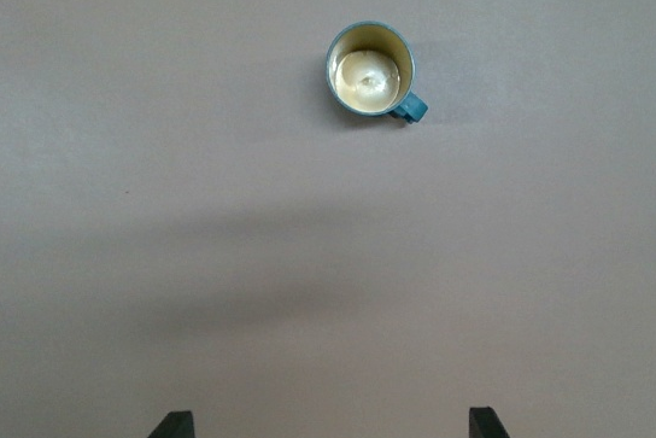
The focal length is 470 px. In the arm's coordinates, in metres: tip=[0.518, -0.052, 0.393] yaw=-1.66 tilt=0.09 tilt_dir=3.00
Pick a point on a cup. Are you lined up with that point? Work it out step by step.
Cup: at (370, 63)
Spot straight below the gripper: (353, 227)
Error right in the picture: about 0.021 m
Error up in the picture: about 0.183 m
Picture right, in the arm's axes = (cos(yaw), sin(yaw)) = (cos(-1.66), sin(-1.66)) = (-0.089, -0.996)
Picture up, in the arm's axes = (-sin(yaw), cos(yaw)) = (0.996, -0.089)
Move = error right * picture right + error up * picture up = 0.021 * (-0.089, -0.996) + 0.183 * (0.996, -0.089) = (0.180, -0.037) m
Goal = tip + move = (0.518, -0.052) + (0.180, -0.037) = (0.698, -0.089) m
Length of the move = sqrt(0.180^2 + (-0.037)^2) = 0.184 m
Lined up (within 0.02 m)? 0.184 >= 0.02, so no
